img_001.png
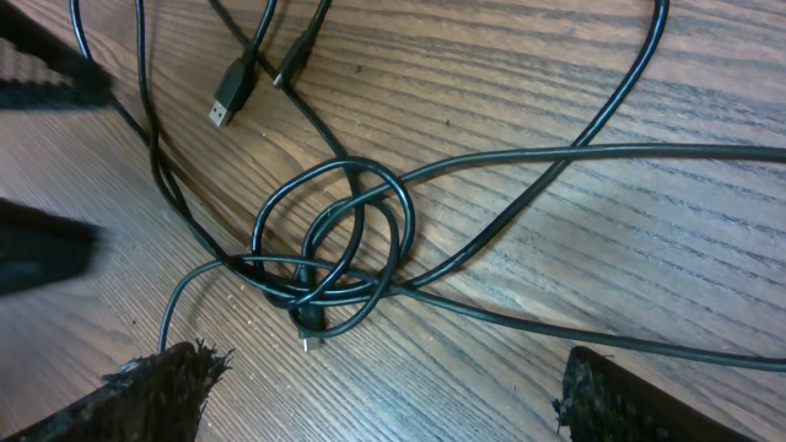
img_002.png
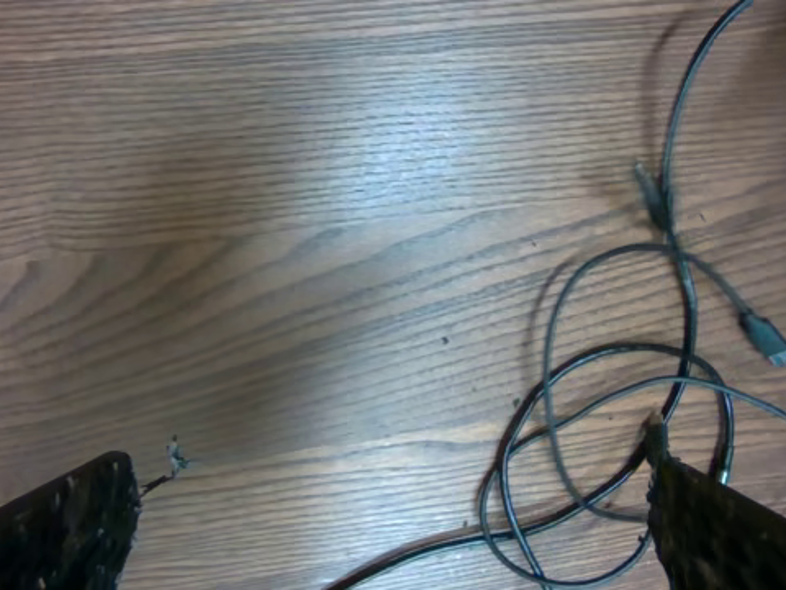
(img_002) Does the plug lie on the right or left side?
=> right
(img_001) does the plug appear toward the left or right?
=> left
